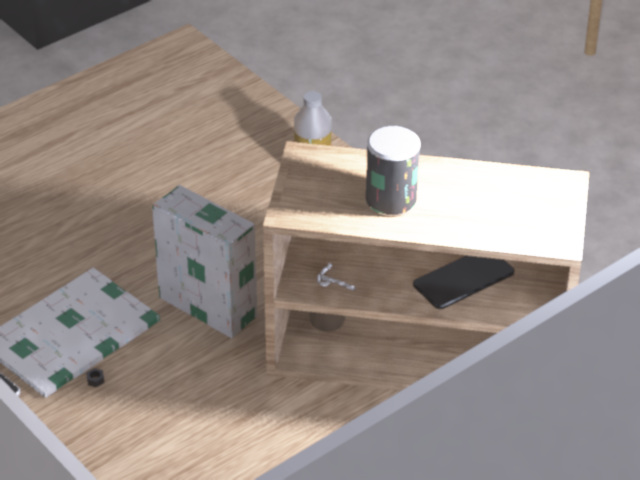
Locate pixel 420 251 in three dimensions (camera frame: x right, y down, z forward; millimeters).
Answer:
(151, 17, 2814)

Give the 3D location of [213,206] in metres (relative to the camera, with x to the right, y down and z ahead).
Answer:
(-0.162, -0.051, 2.834)

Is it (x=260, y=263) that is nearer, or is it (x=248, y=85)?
(x=260, y=263)

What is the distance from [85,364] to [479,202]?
2.144ft

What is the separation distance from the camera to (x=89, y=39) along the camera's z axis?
4.550m

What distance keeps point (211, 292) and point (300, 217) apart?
27.7 centimetres

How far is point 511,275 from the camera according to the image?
9.085 ft

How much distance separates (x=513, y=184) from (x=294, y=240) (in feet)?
1.154

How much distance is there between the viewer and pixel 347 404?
9.161 feet

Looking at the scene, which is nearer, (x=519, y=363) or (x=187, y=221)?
(x=519, y=363)

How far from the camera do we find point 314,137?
122.56 inches

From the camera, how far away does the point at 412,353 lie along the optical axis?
285.4 cm

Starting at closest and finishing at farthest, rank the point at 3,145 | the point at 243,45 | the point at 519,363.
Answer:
the point at 519,363 → the point at 3,145 → the point at 243,45

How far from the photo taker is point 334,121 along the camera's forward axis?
14.138ft

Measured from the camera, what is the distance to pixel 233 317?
2.872m

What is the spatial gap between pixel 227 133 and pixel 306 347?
56.4 cm

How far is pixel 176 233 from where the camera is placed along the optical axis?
2.837m
